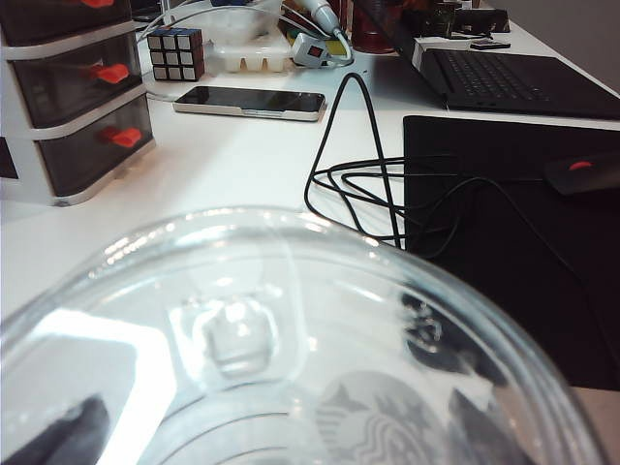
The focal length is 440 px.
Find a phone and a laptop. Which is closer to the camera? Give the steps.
Phone: pixel (216, 101), depth ≈ 49.6 cm
Laptop: pixel (489, 81), depth ≈ 58.8 cm
Comparison: 49.6 < 58.8
Closer: phone
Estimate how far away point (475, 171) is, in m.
0.370
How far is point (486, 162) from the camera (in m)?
0.386
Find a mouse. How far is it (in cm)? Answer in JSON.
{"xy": [595, 171], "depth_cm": 32.7}
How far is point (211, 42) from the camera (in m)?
0.627
